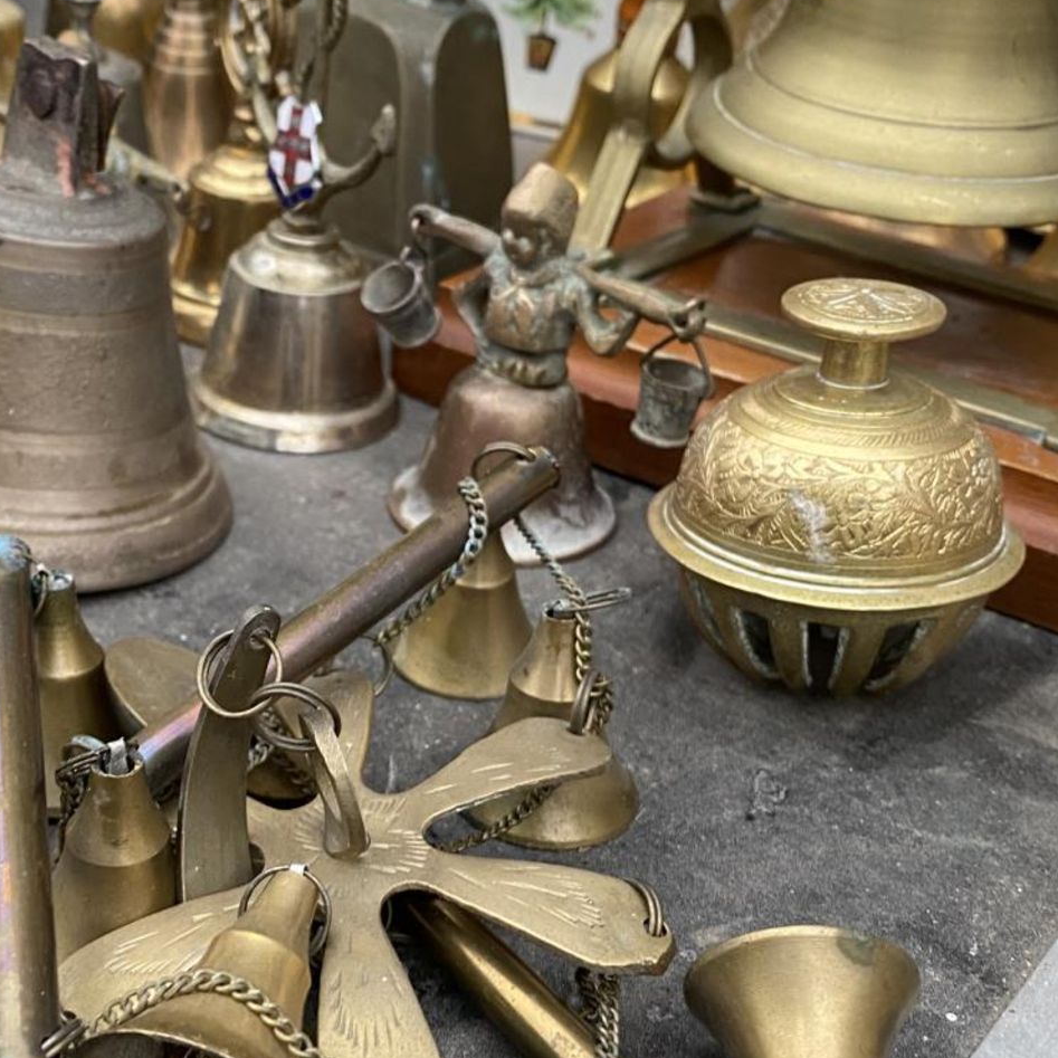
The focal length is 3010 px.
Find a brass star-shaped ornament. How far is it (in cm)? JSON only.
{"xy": [382, 869], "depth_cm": 50.8}
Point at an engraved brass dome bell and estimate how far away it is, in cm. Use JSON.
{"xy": [837, 505], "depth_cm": 56.2}
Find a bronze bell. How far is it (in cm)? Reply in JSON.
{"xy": [41, 358], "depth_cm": 60.3}
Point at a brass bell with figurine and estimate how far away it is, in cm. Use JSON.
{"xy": [299, 263], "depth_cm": 67.8}
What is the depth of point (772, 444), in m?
0.569
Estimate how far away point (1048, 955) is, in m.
0.541
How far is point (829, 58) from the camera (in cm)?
65.2
